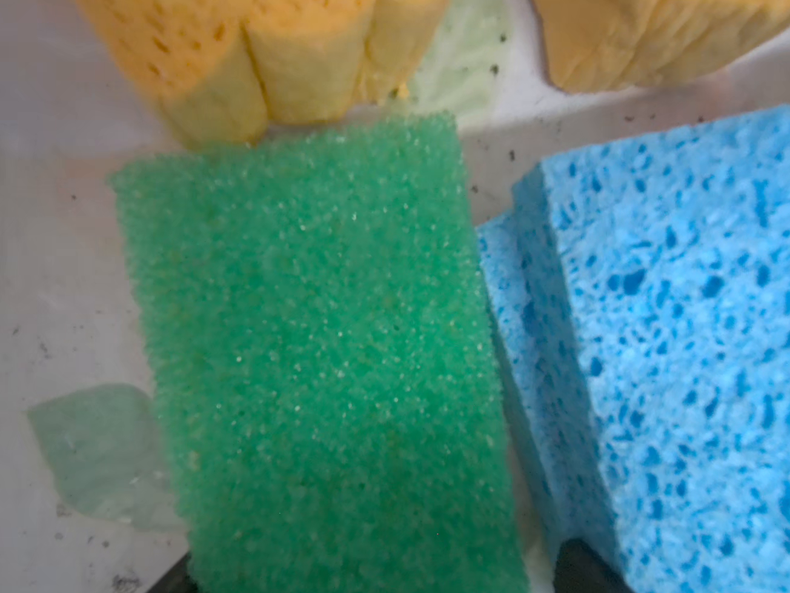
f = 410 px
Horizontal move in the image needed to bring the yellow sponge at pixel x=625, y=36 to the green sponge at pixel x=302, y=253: left.
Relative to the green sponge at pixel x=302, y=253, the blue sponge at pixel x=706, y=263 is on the right in the image.
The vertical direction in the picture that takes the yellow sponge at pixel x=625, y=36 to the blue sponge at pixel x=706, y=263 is down.
